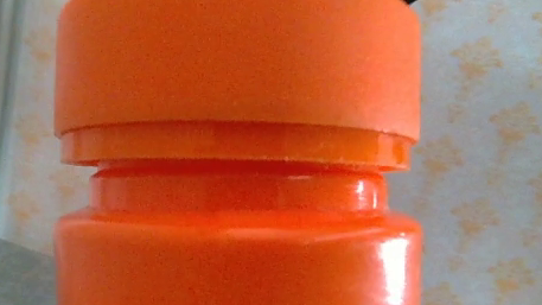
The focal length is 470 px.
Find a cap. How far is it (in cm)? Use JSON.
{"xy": [231, 62], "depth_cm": 4.6}
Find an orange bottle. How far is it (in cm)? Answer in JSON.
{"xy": [238, 265], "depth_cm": 4.7}
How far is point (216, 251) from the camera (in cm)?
4.7
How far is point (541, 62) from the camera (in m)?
0.549
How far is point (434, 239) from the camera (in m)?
0.622
